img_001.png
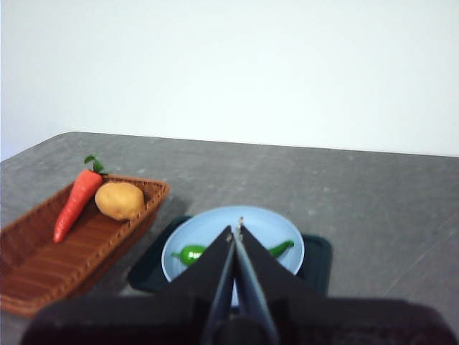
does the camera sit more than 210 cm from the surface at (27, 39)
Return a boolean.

false

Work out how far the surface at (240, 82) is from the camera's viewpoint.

77.1 cm

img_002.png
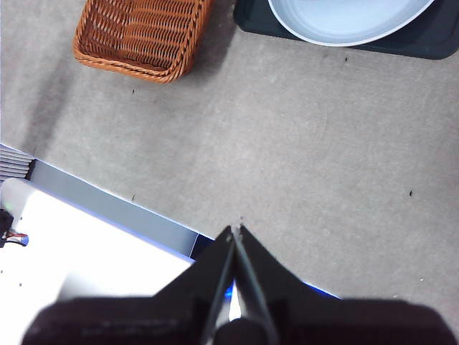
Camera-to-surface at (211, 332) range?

7.7 cm

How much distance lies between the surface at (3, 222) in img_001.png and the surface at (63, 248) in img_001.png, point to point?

19.7 cm

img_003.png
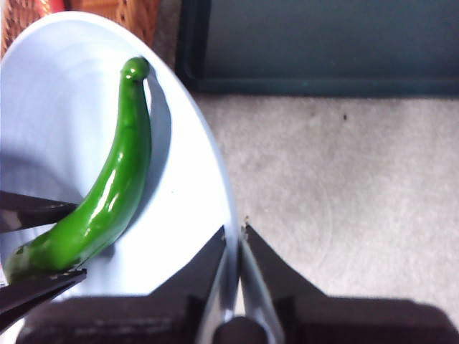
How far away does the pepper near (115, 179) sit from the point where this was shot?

14.9 cm

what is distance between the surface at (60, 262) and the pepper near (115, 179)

5.9 cm

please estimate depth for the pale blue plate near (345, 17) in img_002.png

37.7 cm

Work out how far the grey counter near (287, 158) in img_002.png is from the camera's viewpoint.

38.5 cm

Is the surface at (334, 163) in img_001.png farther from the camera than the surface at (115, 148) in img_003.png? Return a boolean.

true

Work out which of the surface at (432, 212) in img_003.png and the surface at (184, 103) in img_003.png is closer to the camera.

the surface at (184, 103) in img_003.png

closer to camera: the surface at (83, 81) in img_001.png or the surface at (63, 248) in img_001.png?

the surface at (63, 248) in img_001.png

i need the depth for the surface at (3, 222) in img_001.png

61.5 cm

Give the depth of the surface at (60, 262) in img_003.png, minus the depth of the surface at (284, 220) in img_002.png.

-20.9 cm

